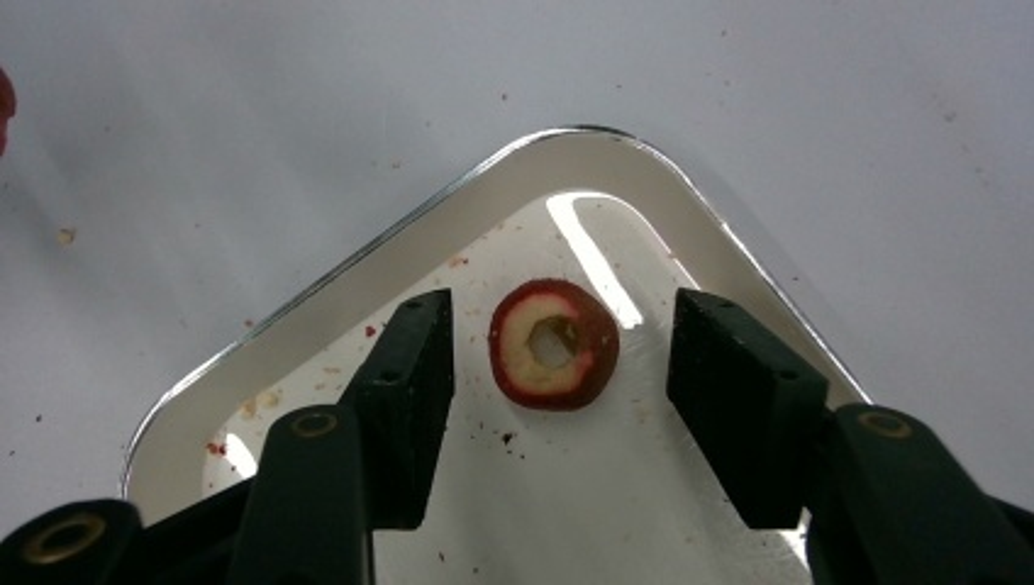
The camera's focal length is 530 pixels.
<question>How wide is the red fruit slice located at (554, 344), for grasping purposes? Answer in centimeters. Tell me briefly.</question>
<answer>The red fruit slice located at (554, 344): about 2.7 centimeters.</answer>
